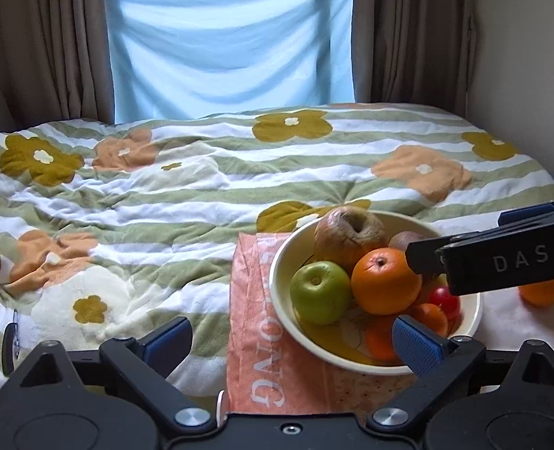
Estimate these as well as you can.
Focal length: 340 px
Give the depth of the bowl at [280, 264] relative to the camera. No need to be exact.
It's 12 inches away.

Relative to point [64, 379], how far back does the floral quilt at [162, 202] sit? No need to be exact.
Around 30 inches deeper.

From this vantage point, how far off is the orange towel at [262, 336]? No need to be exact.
11 inches.

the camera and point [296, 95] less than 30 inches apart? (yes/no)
no

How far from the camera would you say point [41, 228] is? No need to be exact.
Maybe 29 inches.

